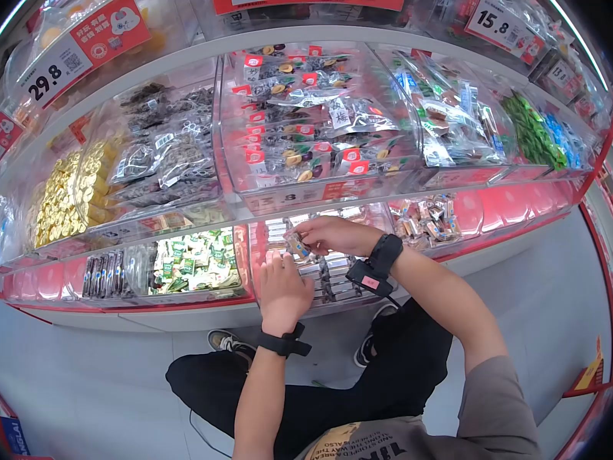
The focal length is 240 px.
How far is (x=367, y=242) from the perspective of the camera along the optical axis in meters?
0.334

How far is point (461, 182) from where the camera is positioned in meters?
0.348

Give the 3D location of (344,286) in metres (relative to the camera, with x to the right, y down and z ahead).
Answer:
(0.070, 0.105, 0.423)

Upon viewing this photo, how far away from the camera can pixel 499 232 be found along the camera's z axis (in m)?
0.465

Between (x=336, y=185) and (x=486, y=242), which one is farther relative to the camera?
(x=486, y=242)

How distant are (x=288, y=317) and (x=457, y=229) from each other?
452 millimetres

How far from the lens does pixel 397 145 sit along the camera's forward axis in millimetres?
361

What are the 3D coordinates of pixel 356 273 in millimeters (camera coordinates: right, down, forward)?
(74, 62, 334)

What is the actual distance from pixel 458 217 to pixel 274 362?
539 millimetres

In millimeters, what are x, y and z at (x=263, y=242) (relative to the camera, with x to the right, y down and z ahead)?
(-95, 28, 510)

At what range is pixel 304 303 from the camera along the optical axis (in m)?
0.351

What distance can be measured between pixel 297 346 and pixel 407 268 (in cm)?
19.5

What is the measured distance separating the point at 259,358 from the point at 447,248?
428 millimetres

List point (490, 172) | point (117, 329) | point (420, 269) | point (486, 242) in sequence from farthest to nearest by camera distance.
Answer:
point (117, 329), point (486, 242), point (490, 172), point (420, 269)

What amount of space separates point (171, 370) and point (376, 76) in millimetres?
686

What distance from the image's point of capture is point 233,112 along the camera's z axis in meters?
0.330

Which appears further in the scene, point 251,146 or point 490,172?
point 490,172

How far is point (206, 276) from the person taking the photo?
0.466 metres

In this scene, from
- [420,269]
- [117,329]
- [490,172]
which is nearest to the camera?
[420,269]

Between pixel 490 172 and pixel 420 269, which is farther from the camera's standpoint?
pixel 490 172

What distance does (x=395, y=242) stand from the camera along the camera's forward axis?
0.315 metres

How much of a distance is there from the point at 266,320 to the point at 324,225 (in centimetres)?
17.1

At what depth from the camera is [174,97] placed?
358mm
